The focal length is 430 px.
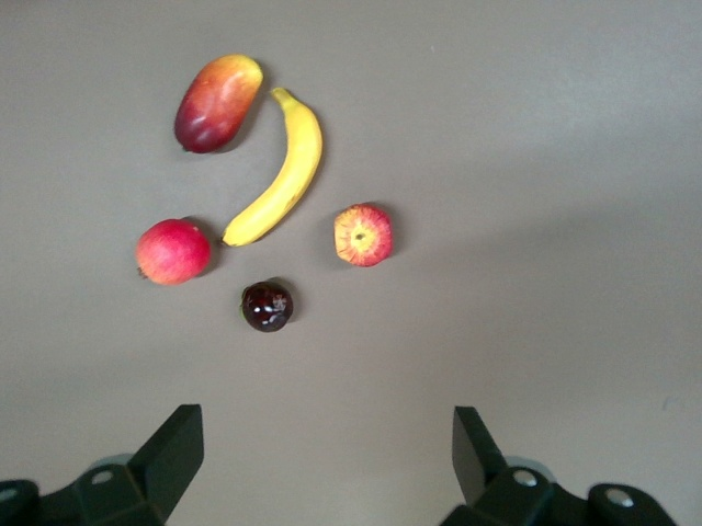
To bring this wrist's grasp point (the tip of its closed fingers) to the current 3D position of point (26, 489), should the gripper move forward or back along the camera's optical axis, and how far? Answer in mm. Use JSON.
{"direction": "back", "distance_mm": 67}

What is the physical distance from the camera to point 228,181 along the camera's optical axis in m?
0.517

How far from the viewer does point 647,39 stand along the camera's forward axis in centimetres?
46.1

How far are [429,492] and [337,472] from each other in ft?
0.427

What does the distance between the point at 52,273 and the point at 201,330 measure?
8.21 inches

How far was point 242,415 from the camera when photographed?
1.891 feet

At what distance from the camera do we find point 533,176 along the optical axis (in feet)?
1.623

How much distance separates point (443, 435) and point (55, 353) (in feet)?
1.761

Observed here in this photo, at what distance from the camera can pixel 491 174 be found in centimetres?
49.7

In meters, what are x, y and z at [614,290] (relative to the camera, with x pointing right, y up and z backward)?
(0.318, -0.028, -0.515)

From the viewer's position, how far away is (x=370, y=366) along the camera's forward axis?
1.812ft

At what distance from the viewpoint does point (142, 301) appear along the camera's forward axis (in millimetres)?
552

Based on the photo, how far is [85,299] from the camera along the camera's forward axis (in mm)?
556

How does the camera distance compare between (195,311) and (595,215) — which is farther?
(195,311)

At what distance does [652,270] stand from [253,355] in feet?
1.659

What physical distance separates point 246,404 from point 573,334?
17.09 inches

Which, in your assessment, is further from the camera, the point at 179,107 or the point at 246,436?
the point at 246,436

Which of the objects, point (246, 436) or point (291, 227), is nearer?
point (291, 227)

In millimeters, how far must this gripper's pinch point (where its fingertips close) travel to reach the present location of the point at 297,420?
439

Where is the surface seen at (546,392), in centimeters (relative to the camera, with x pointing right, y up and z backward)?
(24.8, -16.2, -54.6)

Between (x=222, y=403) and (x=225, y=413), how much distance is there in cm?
1.5

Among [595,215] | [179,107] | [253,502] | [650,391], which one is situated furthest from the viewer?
[253,502]

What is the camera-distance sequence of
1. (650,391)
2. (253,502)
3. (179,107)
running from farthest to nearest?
1. (253,502)
2. (650,391)
3. (179,107)

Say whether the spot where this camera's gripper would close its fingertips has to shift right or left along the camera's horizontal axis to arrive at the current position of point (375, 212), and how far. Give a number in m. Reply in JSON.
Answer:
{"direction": "right", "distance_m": 0.033}

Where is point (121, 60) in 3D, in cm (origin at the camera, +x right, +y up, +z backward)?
(-27.4, 24.3, -49.5)

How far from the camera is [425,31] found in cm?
47.1

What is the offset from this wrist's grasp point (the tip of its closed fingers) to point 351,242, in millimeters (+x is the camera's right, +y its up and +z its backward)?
(7, 89, -295)
